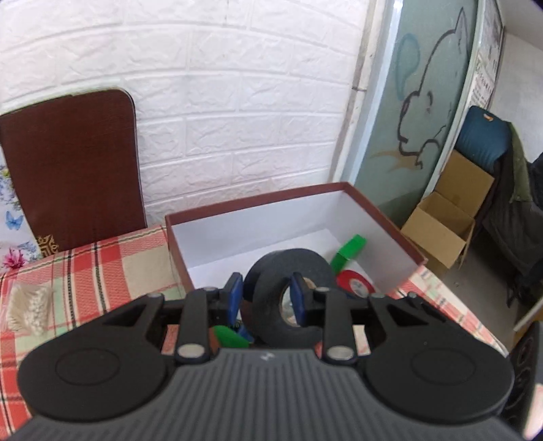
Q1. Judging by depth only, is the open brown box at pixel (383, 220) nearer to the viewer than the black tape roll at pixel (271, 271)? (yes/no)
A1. No

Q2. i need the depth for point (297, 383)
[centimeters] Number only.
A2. 4.9

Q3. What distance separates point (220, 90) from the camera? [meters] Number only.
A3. 0.376

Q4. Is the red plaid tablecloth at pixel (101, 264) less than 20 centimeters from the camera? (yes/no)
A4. No

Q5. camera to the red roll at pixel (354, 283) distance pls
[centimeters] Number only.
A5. 35.7

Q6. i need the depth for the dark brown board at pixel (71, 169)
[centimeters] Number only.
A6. 28.0

